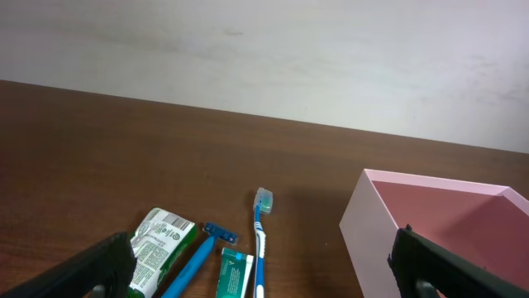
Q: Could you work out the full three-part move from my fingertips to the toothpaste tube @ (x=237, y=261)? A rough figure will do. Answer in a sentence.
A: Getting the fingertips onto the toothpaste tube @ (x=237, y=261) requires moving 28 mm left, 150 mm down and 123 mm forward.
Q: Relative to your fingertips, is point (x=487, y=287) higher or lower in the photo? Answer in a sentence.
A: In the photo, point (x=487, y=287) appears lower than the fingertips.
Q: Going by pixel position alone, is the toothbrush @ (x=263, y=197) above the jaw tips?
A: Yes.
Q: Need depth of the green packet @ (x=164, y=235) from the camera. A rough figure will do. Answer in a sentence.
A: The distance from the camera to the green packet @ (x=164, y=235) is 257 mm.
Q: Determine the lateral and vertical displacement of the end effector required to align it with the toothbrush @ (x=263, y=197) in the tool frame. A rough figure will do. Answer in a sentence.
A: The in-plane displacement from the gripper axis to the toothbrush @ (x=263, y=197) amounts to 3 mm left and 144 mm down.
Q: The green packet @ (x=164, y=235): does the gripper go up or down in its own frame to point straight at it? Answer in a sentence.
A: In the gripper frame, the vertical direction toward the green packet @ (x=164, y=235) is down.
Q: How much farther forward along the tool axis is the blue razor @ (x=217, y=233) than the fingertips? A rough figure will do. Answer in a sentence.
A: To be level with the blue razor @ (x=217, y=233), the gripper must still advance 157 mm.
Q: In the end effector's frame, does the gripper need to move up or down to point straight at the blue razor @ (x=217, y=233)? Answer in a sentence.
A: For pointing at the blue razor @ (x=217, y=233), the required vertical shift in the gripper's own frame is down.
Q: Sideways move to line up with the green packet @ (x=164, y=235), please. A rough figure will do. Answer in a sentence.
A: The horizontal offset in the image from the tool tip to the green packet @ (x=164, y=235) is 97 mm left.
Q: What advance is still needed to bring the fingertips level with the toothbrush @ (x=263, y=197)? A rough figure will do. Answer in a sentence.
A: Only counting the approach direction, the toothbrush @ (x=263, y=197) is forward of the fingertip plane by 224 mm.
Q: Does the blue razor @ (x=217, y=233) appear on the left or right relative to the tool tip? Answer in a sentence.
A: From the hand's current position, the blue razor @ (x=217, y=233) is to the left.
